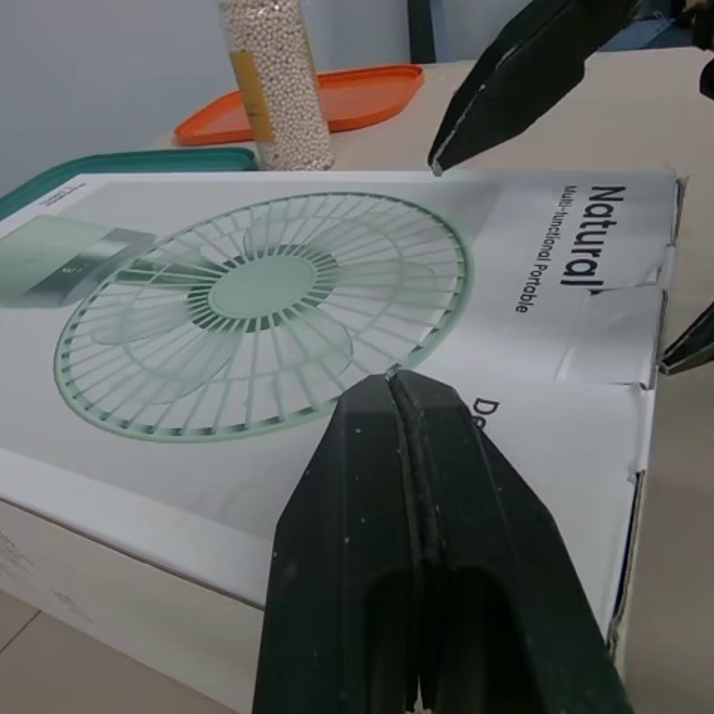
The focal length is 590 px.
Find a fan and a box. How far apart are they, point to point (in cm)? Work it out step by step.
Fan: pixel (234, 330), depth ≈ 14.9 cm
Box: pixel (121, 368), depth ≈ 14.5 cm
Offset in the image plane ≈ 2.9 cm
Depth offset = 14.9 − 14.5 = 0.4 cm
Total distance = √(offset in the image plane² + depth offset²) = √(2.9² + 0.4²) = 2.9 cm
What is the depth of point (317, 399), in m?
0.12
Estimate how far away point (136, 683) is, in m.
0.16
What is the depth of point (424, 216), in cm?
17.5
